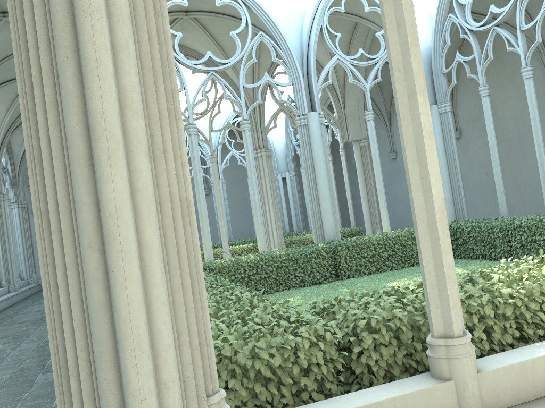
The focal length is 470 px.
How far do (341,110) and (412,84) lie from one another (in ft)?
48.4

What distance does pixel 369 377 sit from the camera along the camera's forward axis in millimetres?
2880

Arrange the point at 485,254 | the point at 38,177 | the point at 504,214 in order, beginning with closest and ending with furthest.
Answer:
the point at 38,177 < the point at 485,254 < the point at 504,214

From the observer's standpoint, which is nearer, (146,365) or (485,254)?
(146,365)

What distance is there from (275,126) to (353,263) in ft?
23.9

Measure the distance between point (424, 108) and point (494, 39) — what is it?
52.0 ft

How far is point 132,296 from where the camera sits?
6.19 feet

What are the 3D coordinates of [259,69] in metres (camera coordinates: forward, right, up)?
(15.54, -0.41, 4.44)

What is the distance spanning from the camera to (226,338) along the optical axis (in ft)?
10.0

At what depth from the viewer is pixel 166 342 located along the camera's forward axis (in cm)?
201

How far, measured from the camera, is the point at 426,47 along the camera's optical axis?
13.1 m

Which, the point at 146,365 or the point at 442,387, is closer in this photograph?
the point at 146,365

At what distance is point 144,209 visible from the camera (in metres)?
2.01

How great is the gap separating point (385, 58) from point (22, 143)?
53.6 feet

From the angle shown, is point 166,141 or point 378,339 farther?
point 378,339

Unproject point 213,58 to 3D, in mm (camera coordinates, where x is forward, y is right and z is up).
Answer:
(11014, -1385, 3397)

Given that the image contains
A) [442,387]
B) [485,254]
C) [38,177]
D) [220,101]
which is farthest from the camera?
[220,101]

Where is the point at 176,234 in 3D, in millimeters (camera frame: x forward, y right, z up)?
(2173, -440, -138)

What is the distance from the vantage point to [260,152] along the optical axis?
15.9 meters

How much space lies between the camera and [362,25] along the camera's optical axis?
15362 millimetres

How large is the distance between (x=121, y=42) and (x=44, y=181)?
695 mm

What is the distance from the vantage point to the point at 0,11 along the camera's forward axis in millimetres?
11858

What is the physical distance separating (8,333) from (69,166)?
392 inches
